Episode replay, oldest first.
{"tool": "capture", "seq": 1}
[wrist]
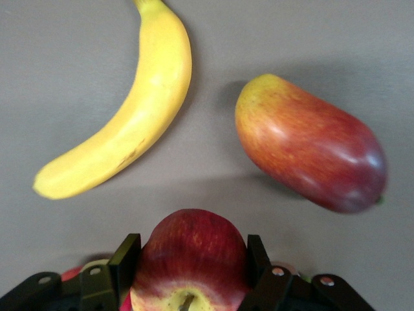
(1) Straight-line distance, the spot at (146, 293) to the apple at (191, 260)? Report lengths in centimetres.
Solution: 2.9
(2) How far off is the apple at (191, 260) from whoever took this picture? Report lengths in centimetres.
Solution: 12.8
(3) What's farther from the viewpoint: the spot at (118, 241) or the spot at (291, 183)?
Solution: spot at (118, 241)
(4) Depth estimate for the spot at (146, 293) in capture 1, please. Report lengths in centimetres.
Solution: 12.8
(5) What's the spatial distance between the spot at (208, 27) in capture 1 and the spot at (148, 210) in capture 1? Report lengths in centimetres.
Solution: 16.8
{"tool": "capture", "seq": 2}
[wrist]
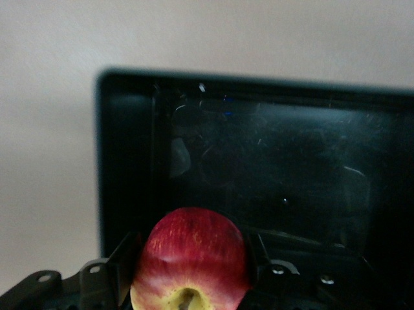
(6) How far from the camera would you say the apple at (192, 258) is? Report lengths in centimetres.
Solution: 12.5
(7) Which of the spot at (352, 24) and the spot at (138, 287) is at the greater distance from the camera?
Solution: spot at (352, 24)
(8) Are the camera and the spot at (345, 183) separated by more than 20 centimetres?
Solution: yes
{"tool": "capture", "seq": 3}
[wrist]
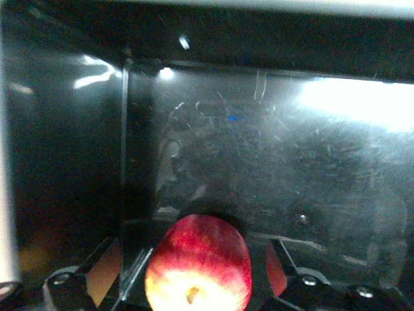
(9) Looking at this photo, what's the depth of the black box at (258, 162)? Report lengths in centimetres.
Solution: 19.3
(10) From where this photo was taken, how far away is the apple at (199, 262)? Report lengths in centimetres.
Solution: 15.4
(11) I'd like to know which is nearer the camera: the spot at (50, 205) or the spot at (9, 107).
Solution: spot at (9, 107)
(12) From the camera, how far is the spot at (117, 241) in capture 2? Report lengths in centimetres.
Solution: 22.0
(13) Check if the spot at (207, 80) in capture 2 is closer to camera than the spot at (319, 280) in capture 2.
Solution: no
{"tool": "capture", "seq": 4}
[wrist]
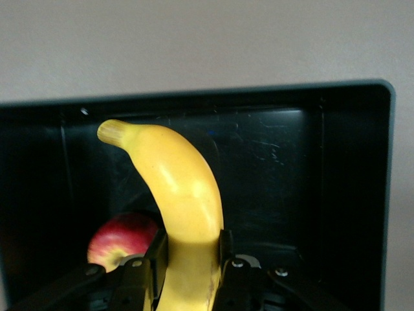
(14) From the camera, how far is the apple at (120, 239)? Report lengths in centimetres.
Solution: 24.5
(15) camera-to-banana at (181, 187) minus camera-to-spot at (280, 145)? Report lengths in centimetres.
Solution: -13.9
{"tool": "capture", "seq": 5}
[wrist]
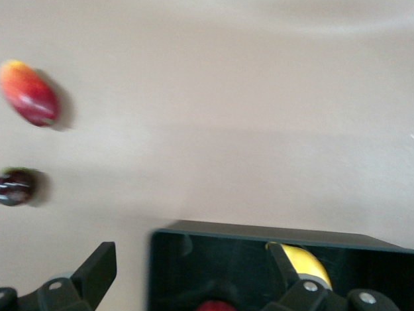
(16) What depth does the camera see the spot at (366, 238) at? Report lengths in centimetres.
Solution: 34.1
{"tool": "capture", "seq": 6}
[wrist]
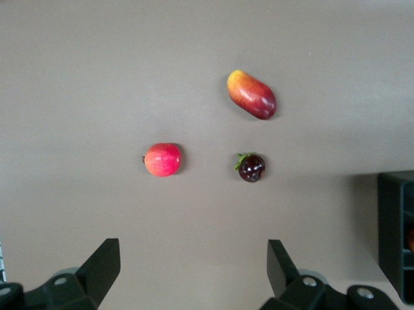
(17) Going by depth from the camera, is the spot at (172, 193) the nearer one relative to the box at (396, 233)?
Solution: no
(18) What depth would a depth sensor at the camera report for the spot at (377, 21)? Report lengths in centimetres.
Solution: 49.5
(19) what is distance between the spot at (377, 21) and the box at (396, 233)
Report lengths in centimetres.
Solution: 41.5
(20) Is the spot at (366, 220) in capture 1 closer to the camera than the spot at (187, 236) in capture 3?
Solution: no
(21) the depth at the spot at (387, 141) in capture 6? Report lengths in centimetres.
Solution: 52.3
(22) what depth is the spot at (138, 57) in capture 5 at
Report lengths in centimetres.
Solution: 43.2
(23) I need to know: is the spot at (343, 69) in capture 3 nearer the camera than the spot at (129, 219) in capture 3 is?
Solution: yes
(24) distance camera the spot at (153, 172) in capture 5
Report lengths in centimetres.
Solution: 41.9
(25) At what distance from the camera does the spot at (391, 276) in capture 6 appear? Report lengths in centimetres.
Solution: 50.3
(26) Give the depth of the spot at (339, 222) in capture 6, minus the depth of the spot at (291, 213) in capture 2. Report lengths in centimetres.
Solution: 28.3
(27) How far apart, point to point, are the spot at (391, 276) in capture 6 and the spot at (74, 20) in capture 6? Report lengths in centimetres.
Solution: 89.6
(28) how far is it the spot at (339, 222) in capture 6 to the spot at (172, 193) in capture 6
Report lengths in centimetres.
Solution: 39.2
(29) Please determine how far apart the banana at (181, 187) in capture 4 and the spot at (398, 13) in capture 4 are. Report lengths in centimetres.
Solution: 29.8
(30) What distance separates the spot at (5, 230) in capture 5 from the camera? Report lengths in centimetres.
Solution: 44.2
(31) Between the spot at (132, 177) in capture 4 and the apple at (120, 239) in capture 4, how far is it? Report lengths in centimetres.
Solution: 7.7
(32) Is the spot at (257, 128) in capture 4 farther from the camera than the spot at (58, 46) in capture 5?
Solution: no
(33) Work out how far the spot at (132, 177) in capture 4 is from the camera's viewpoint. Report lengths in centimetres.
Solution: 29.7
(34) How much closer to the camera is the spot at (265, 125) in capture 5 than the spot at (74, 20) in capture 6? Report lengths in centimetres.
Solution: 18.7
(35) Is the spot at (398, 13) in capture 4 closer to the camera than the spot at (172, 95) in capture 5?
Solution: yes
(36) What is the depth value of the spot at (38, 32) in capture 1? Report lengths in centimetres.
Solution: 20.7
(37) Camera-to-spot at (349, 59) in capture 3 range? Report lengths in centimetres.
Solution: 14.1
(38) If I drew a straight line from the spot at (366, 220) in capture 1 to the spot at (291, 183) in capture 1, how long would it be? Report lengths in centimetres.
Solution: 10.4
